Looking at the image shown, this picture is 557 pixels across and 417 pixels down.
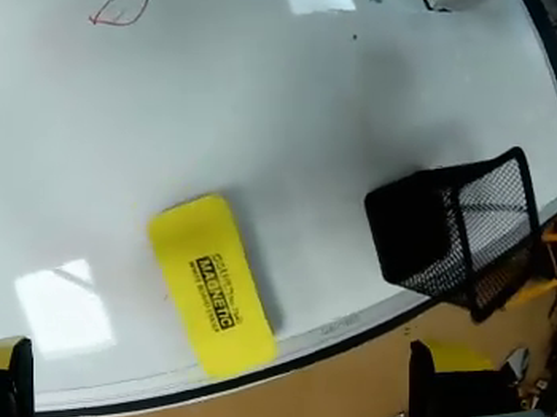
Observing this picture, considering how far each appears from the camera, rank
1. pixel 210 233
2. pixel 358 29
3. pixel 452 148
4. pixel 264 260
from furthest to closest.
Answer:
pixel 452 148 > pixel 358 29 > pixel 264 260 > pixel 210 233

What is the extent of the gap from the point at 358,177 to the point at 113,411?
0.255 metres

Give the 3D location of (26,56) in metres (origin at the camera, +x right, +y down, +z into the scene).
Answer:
(-0.181, -0.114, 0.176)

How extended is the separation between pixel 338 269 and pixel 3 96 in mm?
276

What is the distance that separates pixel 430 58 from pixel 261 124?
0.587 ft

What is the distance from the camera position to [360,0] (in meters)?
0.247

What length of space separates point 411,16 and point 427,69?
0.055 m

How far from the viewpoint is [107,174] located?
194 millimetres

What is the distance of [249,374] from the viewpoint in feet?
0.726

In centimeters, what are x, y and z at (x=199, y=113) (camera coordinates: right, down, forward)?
(-5.1, -6.3, 21.0)

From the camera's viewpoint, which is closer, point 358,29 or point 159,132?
point 159,132

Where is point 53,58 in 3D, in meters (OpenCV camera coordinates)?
(-0.157, -0.109, 0.182)

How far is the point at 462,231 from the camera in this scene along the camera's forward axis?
150mm

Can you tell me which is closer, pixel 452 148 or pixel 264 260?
pixel 264 260

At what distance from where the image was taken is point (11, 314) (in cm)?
17.2

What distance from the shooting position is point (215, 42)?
8.42 inches

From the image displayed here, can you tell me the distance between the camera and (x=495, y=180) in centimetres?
18.4

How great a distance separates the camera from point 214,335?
18.5 cm

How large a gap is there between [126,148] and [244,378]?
180mm

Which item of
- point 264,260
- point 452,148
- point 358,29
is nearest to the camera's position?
point 264,260

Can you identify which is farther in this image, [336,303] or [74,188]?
[336,303]

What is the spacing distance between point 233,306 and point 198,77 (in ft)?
0.493

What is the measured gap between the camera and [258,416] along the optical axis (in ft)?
3.379
